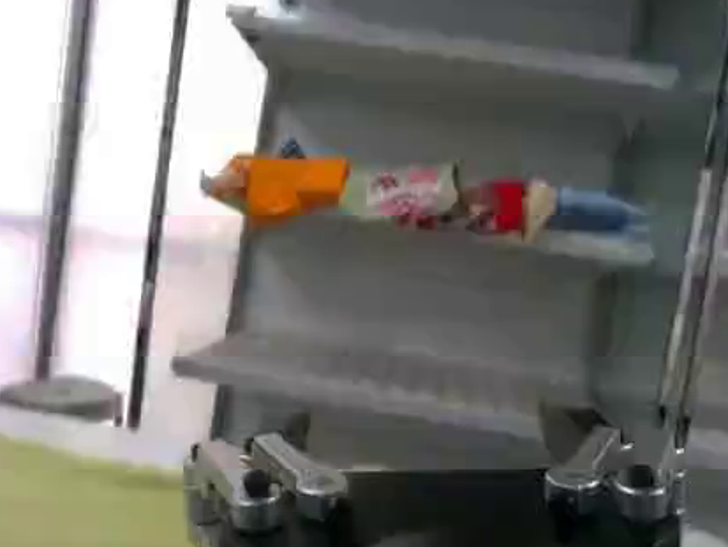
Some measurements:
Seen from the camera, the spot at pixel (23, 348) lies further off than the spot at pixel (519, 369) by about 51 centimeters.
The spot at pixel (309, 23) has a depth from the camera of 116 centimeters.
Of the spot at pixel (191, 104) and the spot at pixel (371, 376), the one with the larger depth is the spot at pixel (191, 104).
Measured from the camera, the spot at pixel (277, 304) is 154 centimeters away.
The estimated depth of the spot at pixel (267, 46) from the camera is 131 centimeters.
